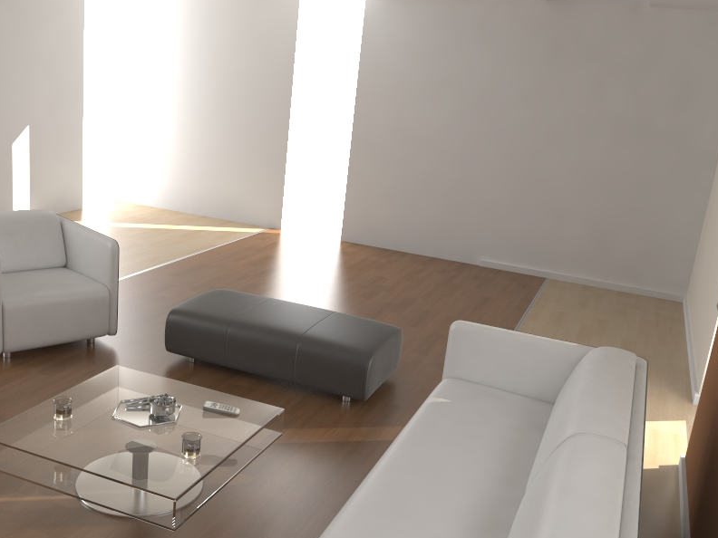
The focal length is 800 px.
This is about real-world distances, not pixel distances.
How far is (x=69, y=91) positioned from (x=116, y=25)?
1.17 m

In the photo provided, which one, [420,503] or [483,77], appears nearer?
[420,503]

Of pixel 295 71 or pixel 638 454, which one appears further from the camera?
pixel 295 71

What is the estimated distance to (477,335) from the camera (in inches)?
153

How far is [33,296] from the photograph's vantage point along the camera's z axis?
4.48 meters

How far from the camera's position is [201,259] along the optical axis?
7.17 meters

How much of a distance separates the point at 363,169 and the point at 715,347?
195 inches

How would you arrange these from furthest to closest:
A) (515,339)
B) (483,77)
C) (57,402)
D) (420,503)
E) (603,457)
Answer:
(483,77) → (515,339) → (57,402) → (420,503) → (603,457)

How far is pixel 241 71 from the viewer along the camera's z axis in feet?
28.1

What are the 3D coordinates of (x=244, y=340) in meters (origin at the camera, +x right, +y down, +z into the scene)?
(-0.65, 0.40, 4.51)

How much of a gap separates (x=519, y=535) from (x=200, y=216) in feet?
23.8

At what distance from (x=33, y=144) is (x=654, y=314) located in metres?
6.04

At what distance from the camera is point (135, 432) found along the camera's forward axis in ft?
10.5

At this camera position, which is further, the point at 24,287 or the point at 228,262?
the point at 228,262

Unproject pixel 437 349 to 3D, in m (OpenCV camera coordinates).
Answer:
(0.53, 0.55, 5.50)

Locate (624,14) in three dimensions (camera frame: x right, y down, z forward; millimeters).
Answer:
(2308, -2224, 7236)

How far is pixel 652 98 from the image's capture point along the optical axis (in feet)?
23.9

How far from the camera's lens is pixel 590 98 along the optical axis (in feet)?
24.5

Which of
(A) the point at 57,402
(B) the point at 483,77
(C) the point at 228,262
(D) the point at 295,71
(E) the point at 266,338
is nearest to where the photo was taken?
(A) the point at 57,402

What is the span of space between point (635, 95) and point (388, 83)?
7.52ft

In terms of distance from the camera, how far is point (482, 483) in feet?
9.72

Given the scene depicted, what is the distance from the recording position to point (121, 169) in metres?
9.32

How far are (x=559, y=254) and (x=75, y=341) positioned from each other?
4.74 m
